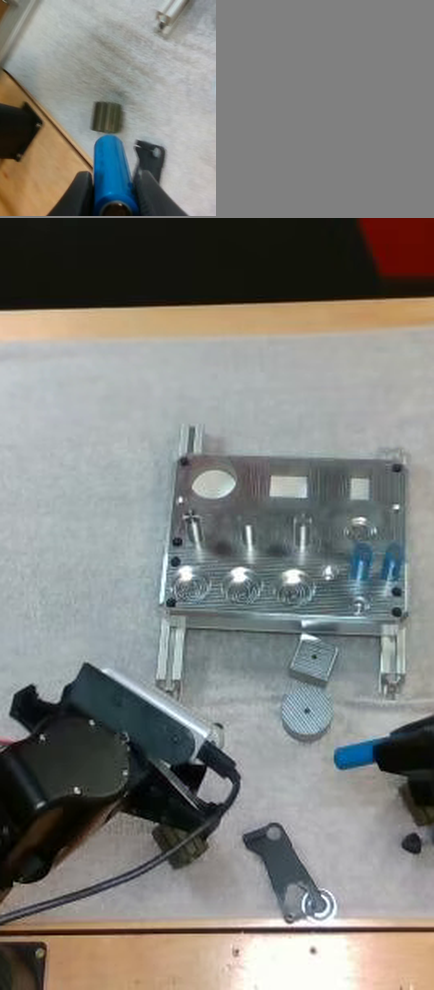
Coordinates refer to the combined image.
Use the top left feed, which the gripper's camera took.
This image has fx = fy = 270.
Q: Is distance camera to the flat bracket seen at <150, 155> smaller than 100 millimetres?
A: no
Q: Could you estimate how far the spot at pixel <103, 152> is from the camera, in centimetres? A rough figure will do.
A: 13 centimetres
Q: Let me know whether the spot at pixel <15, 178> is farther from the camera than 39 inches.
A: no
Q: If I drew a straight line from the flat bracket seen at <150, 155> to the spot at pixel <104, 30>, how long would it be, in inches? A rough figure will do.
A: 9 inches
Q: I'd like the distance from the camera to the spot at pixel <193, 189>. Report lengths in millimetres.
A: 320 millimetres
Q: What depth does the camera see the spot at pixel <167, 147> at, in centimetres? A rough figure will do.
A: 35 centimetres
